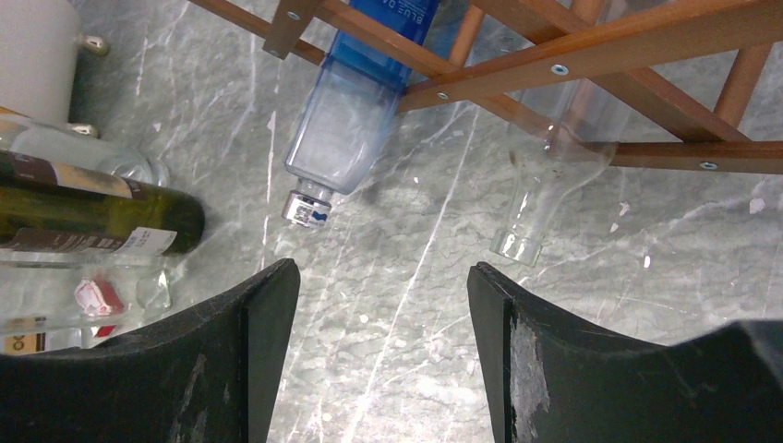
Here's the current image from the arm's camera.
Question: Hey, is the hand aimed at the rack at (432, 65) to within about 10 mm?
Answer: no

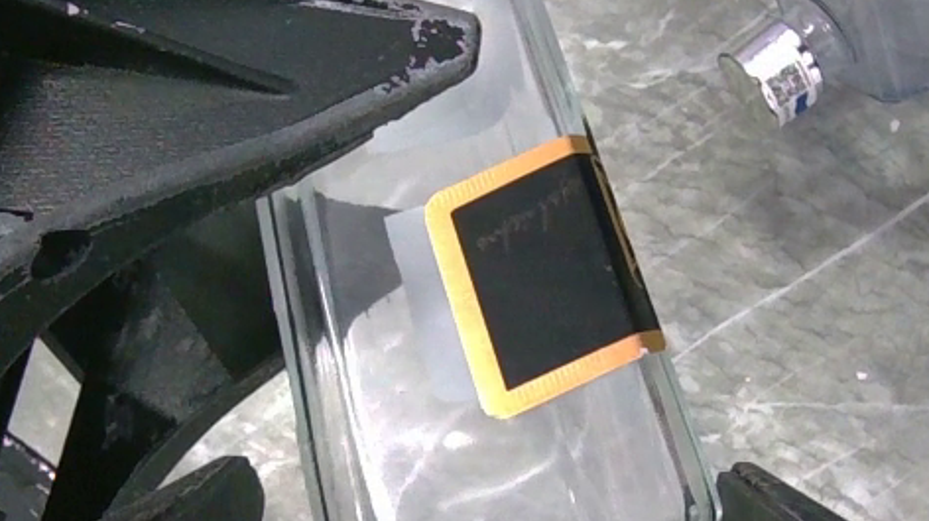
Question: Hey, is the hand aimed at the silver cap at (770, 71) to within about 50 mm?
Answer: no

